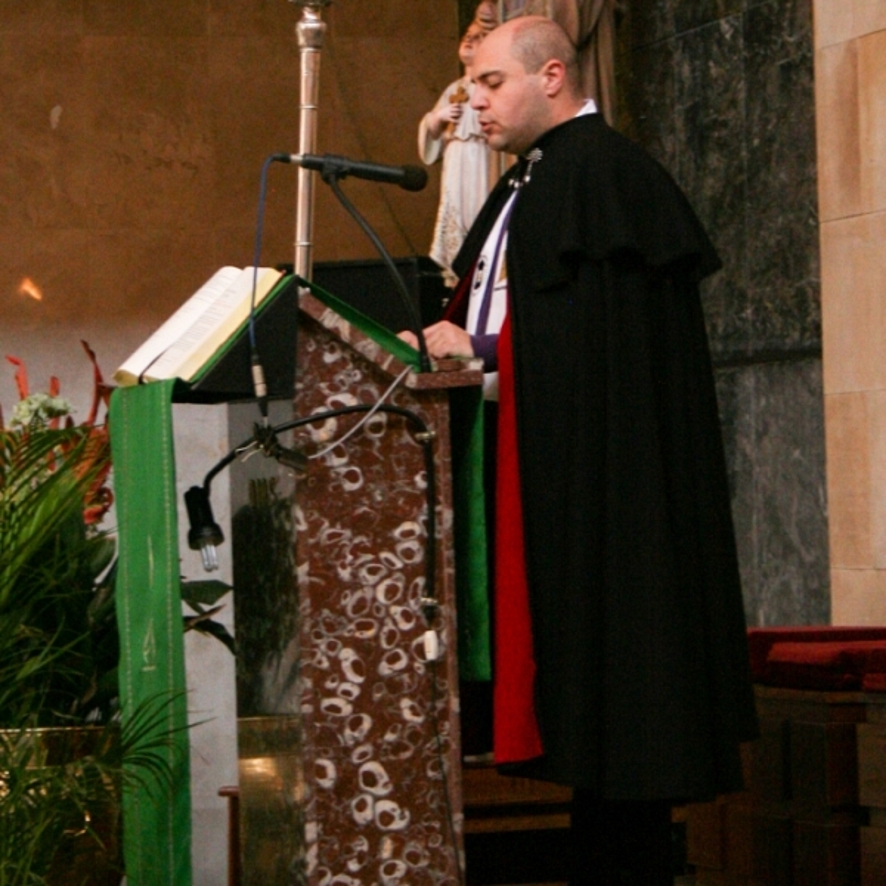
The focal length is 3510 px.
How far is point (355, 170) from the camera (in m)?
5.859
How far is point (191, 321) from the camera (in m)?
5.918
